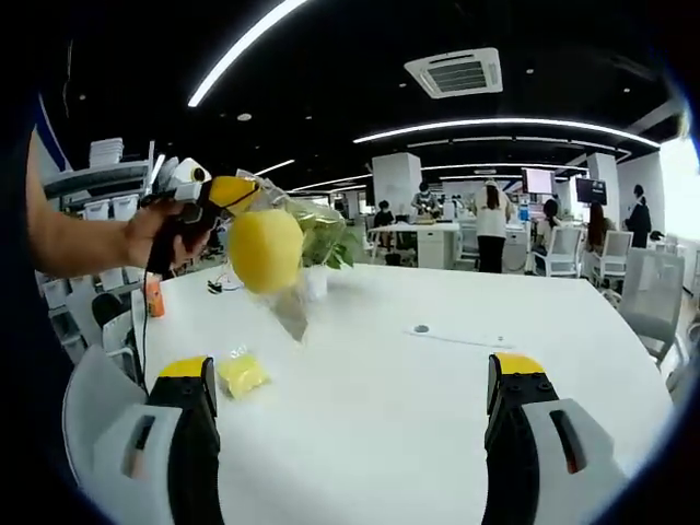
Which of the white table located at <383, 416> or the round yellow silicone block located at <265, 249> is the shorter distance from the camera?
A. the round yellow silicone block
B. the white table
A
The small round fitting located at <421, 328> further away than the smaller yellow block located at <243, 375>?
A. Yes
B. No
A
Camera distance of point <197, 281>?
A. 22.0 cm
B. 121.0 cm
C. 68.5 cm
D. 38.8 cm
B
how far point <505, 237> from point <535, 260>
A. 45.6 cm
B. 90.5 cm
A
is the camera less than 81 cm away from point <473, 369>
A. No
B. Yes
B
